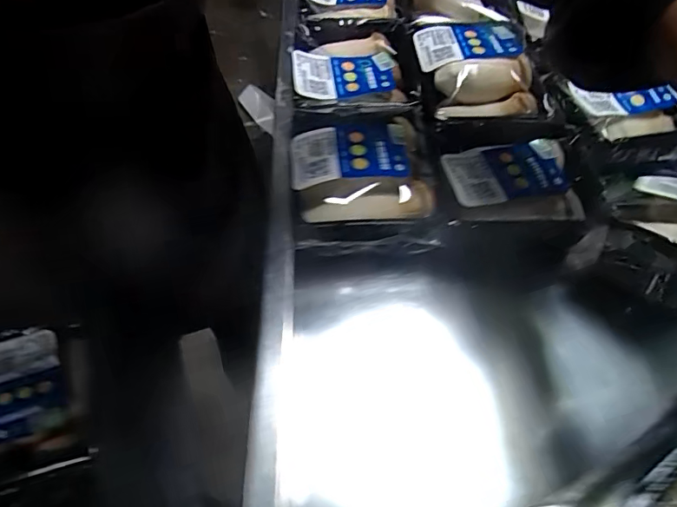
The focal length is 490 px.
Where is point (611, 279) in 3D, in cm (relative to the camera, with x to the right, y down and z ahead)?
(21.0, 2.0, 37.5)

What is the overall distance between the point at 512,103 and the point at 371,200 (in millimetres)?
192

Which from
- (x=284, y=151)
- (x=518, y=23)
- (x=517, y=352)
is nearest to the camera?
(x=517, y=352)

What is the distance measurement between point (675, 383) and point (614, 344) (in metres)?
0.047

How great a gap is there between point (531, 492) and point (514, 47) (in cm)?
38.5

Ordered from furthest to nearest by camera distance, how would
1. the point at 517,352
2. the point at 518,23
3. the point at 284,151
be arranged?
the point at 518,23 → the point at 284,151 → the point at 517,352

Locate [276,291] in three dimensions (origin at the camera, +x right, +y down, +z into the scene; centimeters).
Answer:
(-4.7, 2.9, 37.2)

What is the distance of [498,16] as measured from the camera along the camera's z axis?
0.518 metres

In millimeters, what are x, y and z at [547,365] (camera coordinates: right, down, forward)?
(163, 87, 380)

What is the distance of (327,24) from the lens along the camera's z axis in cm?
52.8

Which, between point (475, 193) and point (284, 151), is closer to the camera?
point (475, 193)

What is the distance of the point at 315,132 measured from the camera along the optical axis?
16.49 inches

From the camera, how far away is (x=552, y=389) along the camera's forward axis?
1.177 feet

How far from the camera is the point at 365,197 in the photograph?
0.392 m

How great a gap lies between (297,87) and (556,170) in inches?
9.84

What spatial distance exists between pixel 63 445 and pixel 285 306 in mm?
245

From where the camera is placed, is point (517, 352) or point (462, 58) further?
point (462, 58)

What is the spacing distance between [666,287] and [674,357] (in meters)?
0.058

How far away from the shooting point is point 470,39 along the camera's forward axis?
478 mm

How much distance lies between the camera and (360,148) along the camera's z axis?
0.398 metres

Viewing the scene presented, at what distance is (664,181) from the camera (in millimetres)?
377

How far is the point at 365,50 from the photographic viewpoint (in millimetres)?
511

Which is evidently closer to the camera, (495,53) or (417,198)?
(417,198)
